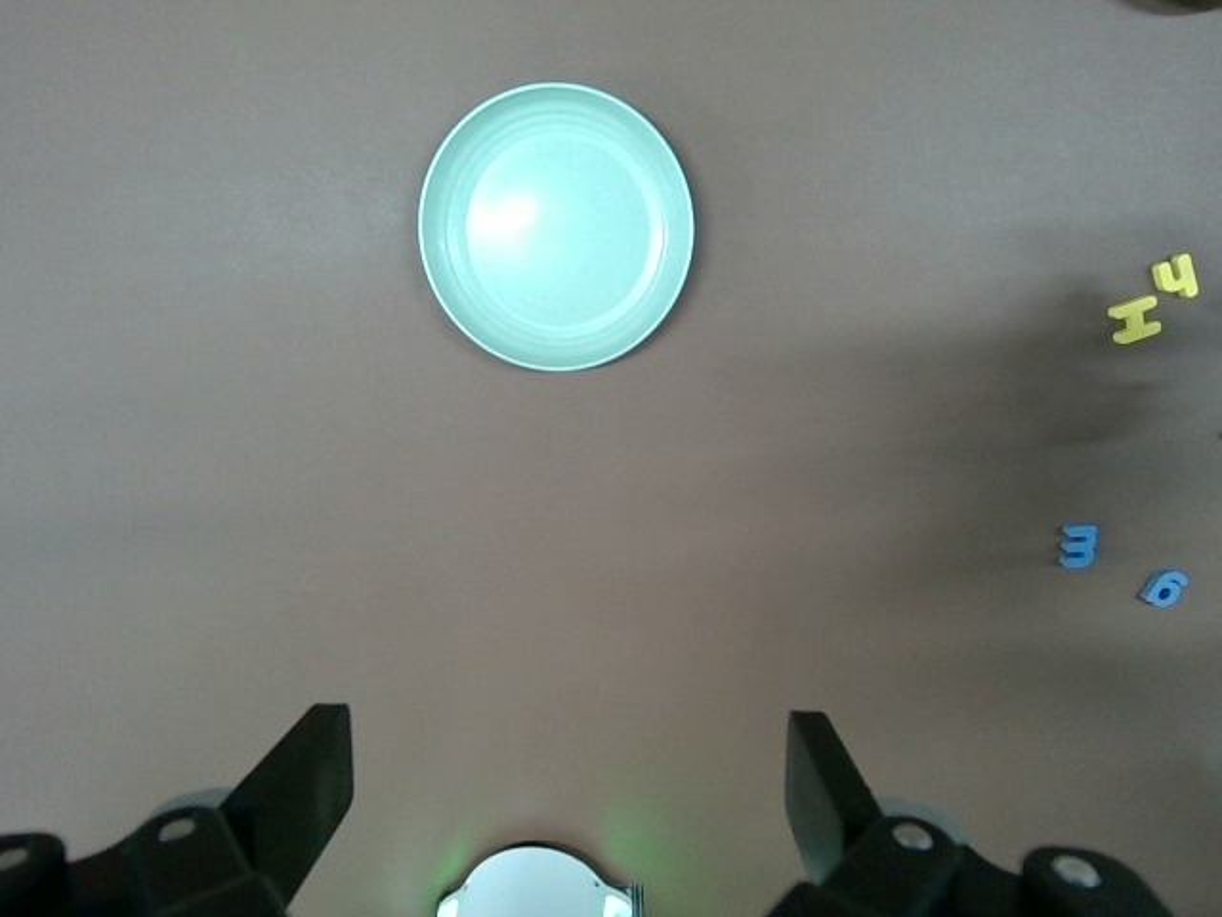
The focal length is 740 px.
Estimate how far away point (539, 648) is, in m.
0.652
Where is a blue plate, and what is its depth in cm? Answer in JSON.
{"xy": [558, 228], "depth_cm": 55.3}
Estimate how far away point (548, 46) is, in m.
0.525
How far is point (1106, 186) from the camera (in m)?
0.543
